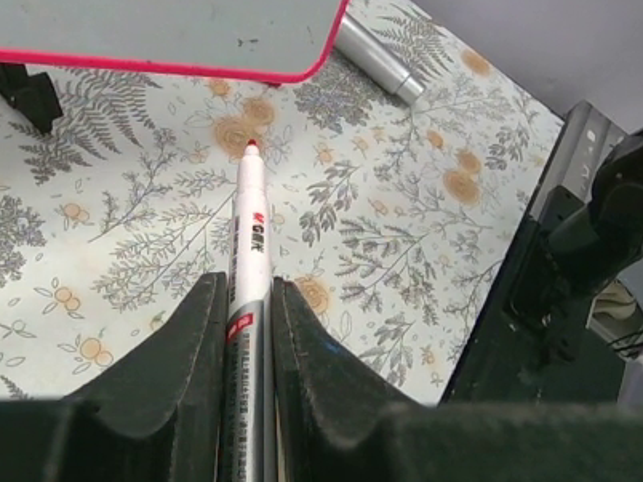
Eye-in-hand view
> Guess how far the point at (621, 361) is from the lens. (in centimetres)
The camera is 56.4 cm from the point at (621, 361).
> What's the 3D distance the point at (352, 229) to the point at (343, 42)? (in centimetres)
My estimate is 21.1 cm.
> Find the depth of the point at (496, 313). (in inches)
20.7 in, roughly.
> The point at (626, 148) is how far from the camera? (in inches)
I'd say 20.1 in.
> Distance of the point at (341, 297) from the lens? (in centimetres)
Estimated at 45.7 cm.
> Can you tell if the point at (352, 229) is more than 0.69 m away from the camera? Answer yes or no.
no
